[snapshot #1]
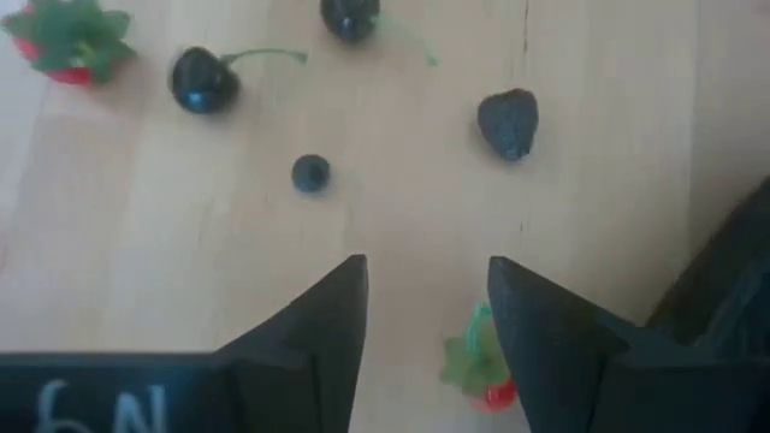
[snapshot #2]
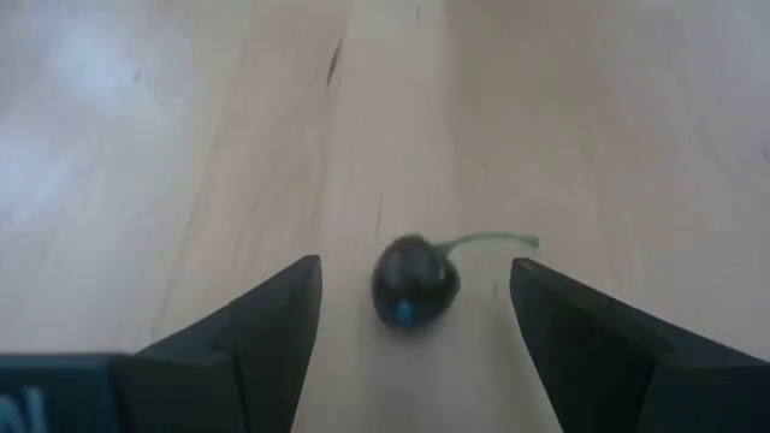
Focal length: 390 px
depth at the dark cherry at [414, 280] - 10.9 cm
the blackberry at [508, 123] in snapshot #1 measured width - 2.2 cm
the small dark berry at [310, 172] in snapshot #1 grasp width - 1.5 cm
